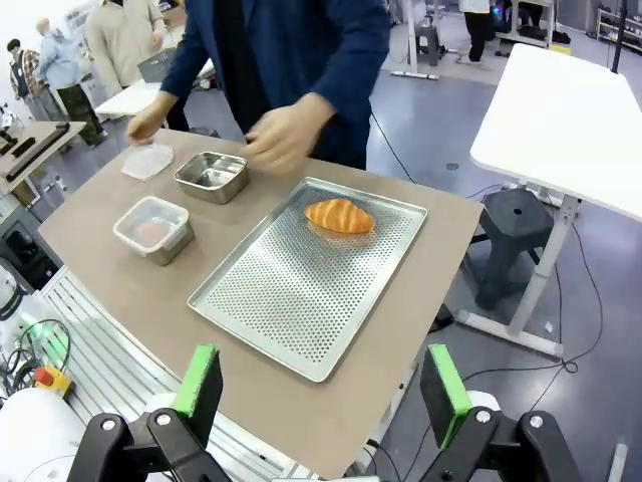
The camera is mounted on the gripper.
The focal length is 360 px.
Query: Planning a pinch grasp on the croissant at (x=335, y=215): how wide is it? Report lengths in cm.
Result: 6.5
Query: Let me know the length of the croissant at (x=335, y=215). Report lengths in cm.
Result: 13.3
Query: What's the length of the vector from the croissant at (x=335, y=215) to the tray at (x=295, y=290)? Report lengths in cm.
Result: 16.5
